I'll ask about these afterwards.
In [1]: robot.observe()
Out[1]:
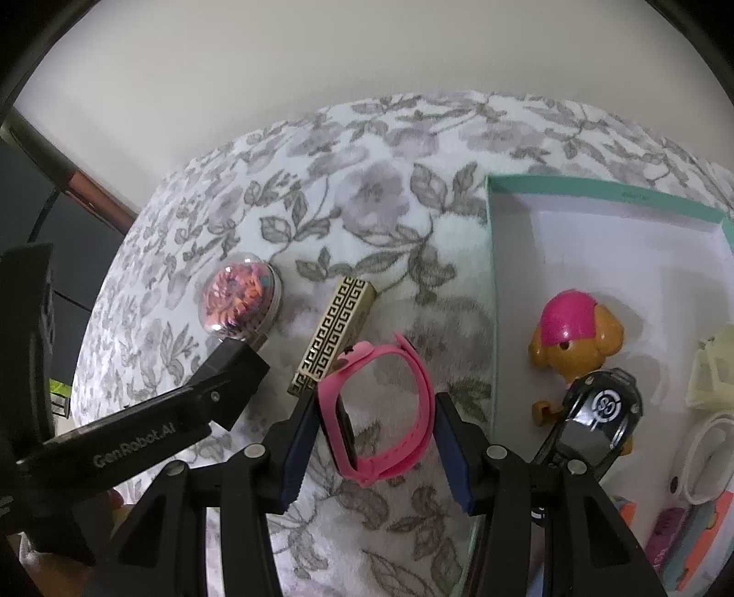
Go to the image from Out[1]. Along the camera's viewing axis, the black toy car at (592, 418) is 7.3 cm out.
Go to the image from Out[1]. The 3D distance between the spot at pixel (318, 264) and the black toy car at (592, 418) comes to 19.0 cm.
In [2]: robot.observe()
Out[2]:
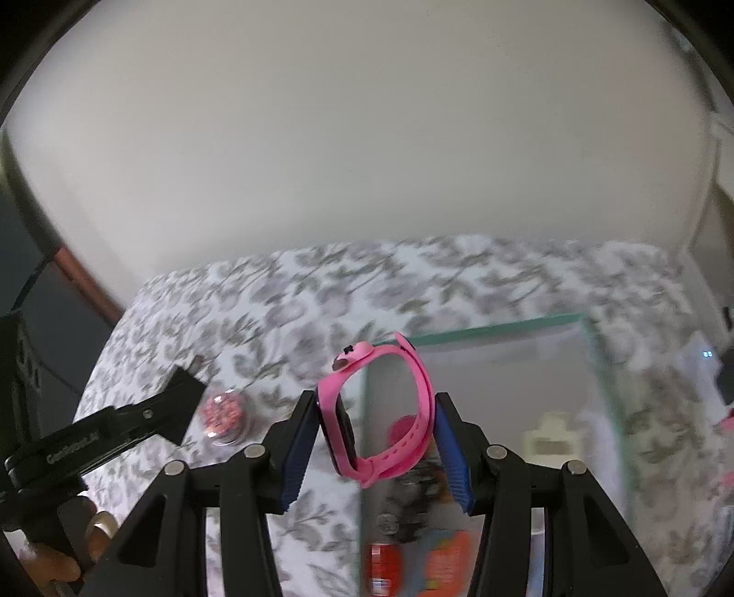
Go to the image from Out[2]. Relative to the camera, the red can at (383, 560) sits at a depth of 16.2 cm.
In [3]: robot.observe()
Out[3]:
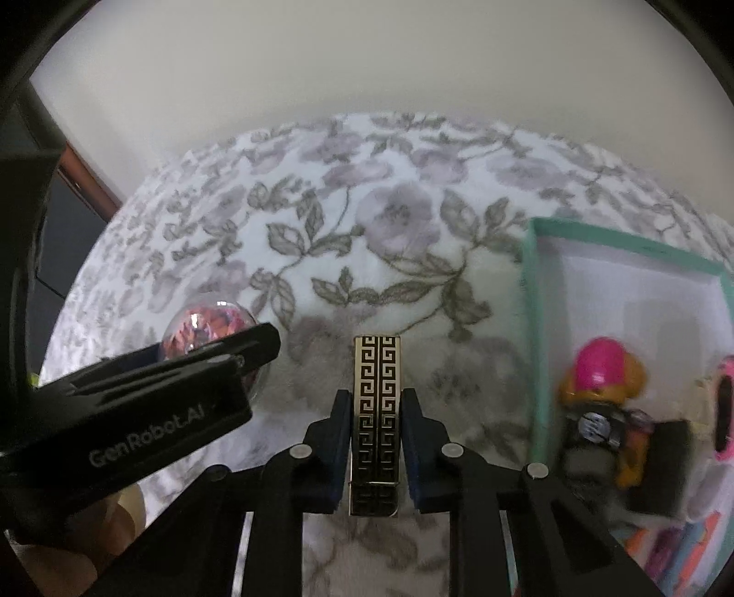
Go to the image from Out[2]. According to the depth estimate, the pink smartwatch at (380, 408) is 26.5 cm from the camera.
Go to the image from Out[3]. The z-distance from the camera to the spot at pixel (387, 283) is 17.9 cm.
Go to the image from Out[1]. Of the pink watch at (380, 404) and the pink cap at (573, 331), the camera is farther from the pink watch.
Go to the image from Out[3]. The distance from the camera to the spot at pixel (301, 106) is 33.0 cm.
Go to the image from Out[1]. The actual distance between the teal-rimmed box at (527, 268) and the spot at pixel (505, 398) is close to 7.6 cm.
